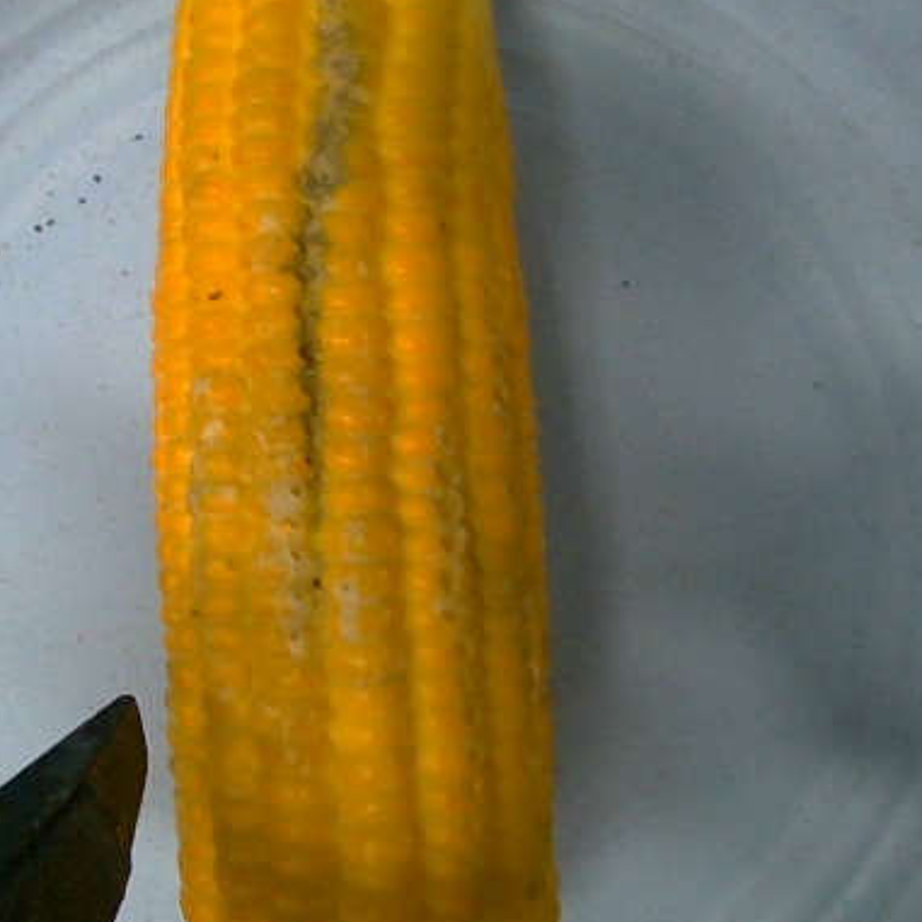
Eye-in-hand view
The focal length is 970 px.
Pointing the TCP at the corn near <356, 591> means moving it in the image up.
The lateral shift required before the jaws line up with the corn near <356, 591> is 1.7 cm to the left.
